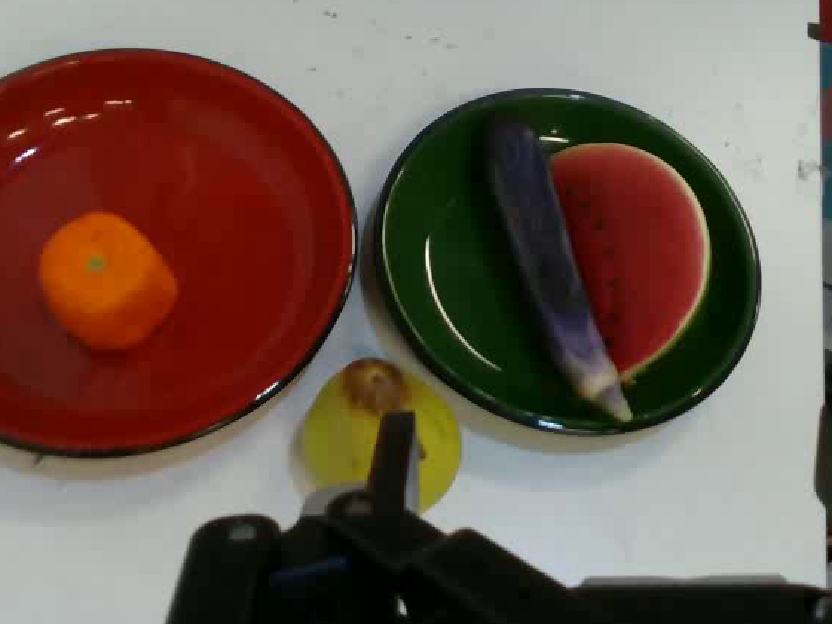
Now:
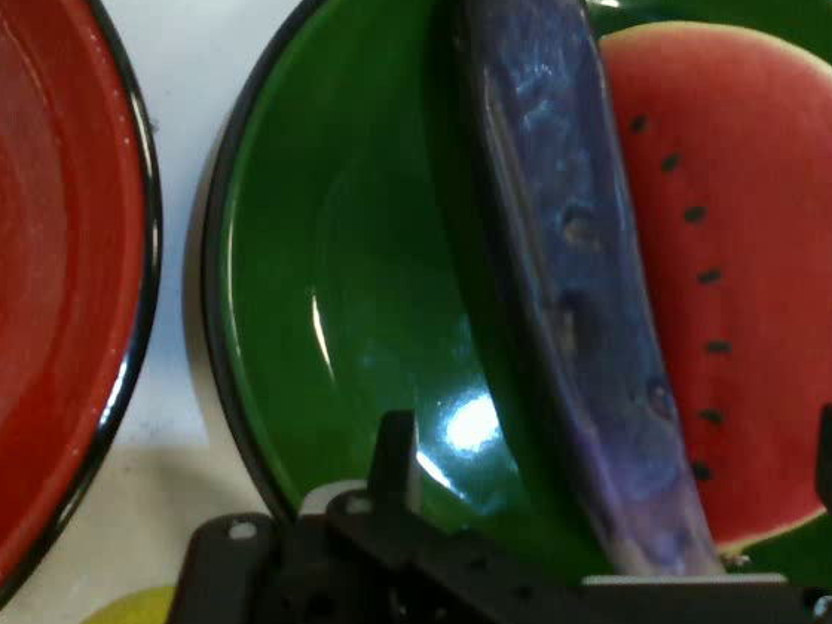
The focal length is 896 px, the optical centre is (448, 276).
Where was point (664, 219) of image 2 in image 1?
[585, 231]
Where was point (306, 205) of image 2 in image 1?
[415, 232]
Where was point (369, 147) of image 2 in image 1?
[443, 209]
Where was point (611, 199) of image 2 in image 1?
[555, 217]
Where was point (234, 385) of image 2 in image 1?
[390, 296]
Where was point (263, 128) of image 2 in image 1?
[397, 195]
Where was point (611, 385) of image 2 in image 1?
[559, 294]
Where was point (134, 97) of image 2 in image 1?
[344, 182]
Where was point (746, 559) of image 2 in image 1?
[634, 382]
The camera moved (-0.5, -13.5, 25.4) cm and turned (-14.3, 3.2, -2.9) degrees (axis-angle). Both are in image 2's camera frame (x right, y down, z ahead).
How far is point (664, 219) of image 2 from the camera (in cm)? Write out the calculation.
In image 1: (585, 231)
Lens distortion: small
With the camera's turn undone = (585, 231) rotated by (14.3, -3.2, 2.9) degrees = (547, 6)
Shift in y = 6 - 219 = -213 px
Pixels from centre = 6 - 276 = -270 px
Depth = (focal length * move down - pixels from centre * move ahead) / shift = (896 * (-13.5) - (-270) * 25.4) / (-213) = (-12096 - (-6858)) / (-213) = -5238 / (-213) = 24.6 cm
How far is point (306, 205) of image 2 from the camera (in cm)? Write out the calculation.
In image 1: (415, 232)
Lens distortion: small
With the camera's turn undone = (415, 232) rotated by (14.3, -3.2, 2.9) degrees = (370, -3)
Shift in y = -3 - 205 = -208 px
Pixels from centre = -3 - 276 = -279 px
Depth = (focal length * move down - pixels from centre * move ahead) / shift = (896 * (-13.5) - (-279) * 25.4) / (-208) = (-12096 - (-7086.6)) / (-208) = -5009.4 / (-208) = 24.1 cm
